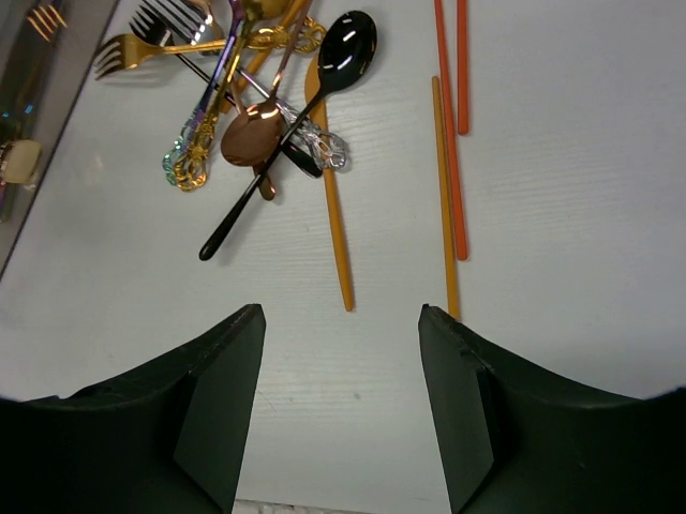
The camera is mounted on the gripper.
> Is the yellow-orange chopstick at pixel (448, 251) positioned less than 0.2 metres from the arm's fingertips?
Yes
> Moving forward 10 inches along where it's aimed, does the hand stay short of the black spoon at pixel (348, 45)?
No
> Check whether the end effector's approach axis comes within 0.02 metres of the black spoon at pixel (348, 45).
Yes
